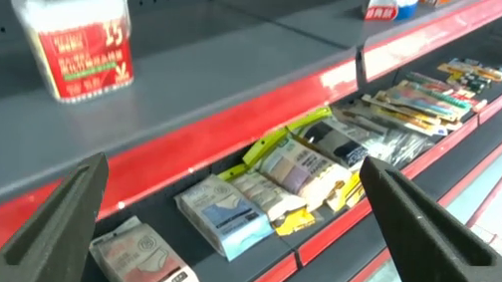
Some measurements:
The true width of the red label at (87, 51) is 7.5 centimeters.
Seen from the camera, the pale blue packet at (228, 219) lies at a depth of 70.2 centimeters.
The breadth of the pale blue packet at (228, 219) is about 12.8 centimeters.
